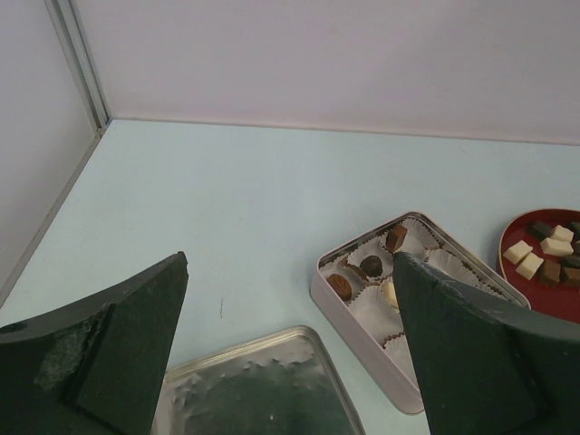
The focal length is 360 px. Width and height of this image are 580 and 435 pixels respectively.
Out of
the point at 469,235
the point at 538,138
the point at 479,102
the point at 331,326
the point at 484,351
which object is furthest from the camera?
the point at 538,138

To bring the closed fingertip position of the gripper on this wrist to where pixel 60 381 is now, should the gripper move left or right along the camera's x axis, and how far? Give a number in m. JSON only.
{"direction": "left", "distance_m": 0.044}

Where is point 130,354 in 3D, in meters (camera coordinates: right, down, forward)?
(-0.046, 0.038, 0.099)

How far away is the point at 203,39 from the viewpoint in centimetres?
58.0

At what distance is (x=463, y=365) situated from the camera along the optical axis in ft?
0.29

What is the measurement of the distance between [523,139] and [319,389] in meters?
0.69

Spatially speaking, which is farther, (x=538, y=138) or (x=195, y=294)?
(x=538, y=138)

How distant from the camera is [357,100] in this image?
0.66 m

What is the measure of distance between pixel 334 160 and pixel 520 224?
30.9 cm

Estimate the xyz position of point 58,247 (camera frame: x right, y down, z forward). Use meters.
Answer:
(-0.300, 0.035, 0.448)

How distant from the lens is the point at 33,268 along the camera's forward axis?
424 millimetres

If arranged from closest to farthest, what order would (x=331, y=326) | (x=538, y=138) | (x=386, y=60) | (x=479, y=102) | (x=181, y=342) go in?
1. (x=181, y=342)
2. (x=331, y=326)
3. (x=386, y=60)
4. (x=479, y=102)
5. (x=538, y=138)

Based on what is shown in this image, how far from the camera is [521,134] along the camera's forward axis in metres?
0.73

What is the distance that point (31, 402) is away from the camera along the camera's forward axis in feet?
0.21

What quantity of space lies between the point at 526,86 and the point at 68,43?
80.4 centimetres

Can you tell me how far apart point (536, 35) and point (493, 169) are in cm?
22.7

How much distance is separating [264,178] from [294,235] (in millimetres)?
130

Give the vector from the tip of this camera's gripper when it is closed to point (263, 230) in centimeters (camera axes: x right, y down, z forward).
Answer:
(-4.0, -0.3, 35.0)

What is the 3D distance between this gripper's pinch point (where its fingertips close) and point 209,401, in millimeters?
260

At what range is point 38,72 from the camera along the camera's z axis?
19.87 inches

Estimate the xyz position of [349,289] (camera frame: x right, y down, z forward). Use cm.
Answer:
(6.7, 8.3, 42.4)

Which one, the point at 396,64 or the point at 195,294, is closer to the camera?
the point at 195,294

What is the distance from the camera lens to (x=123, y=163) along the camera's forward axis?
1.883 feet

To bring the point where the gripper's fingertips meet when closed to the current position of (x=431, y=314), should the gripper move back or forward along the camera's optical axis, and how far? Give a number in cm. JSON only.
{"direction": "back", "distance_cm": 4.1}

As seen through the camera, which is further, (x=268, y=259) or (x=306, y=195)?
(x=306, y=195)

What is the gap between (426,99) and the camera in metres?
0.67

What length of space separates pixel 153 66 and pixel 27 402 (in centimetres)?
65.3
